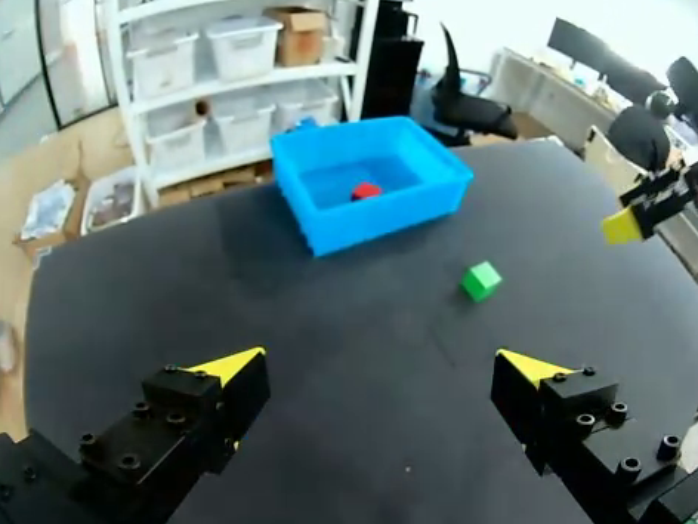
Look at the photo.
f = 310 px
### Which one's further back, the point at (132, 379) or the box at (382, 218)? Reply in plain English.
The box at (382, 218) is more distant.

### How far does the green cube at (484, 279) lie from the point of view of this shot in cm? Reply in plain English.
About 32 cm.

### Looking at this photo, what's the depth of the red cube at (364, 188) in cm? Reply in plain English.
Approximately 39 cm.

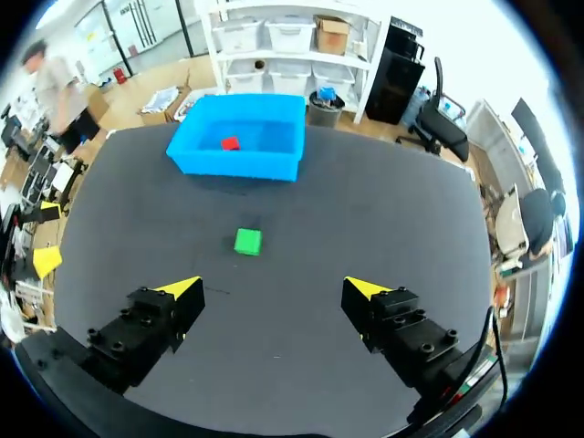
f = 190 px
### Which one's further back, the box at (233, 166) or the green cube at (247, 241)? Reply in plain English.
The box is more distant.

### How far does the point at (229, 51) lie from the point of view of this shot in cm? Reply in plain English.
About 93 cm.

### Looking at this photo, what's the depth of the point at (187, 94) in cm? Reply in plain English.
Approximately 134 cm.

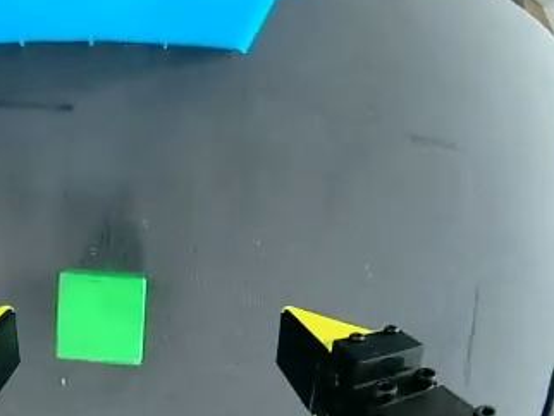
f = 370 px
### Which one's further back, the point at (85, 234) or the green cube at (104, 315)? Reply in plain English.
The point at (85, 234) is more distant.

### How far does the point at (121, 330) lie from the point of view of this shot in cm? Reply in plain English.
About 10 cm.

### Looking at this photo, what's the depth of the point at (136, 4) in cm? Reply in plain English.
Approximately 11 cm.

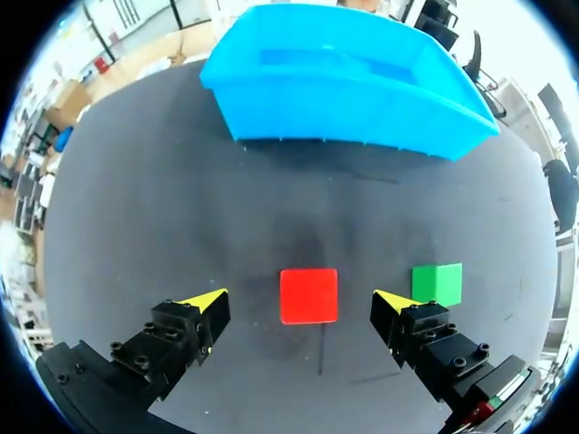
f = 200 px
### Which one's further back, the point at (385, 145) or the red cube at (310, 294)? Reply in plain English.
The point at (385, 145) is more distant.

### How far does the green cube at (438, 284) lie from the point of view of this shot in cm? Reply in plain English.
About 9 cm.

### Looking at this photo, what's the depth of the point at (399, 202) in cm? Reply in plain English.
Approximately 14 cm.

